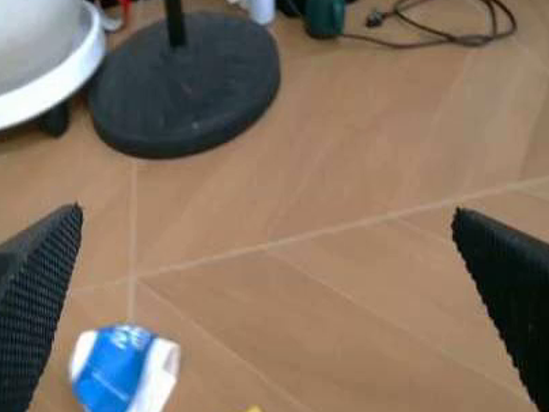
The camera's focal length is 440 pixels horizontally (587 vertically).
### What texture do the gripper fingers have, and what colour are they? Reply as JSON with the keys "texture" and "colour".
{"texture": "ridged", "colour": "black"}

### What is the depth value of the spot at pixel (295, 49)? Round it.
Roughly 99 centimeters

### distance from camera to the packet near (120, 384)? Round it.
Roughly 47 centimeters

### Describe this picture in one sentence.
A blue and white crumpled item lies on a tan tiled floor between two black gripper fingers, with a round black base, a white rounded object and a dark cable in the background.

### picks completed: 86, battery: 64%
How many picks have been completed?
86 picks have been completed.

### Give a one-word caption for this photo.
Floor

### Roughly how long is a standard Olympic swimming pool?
50 metres

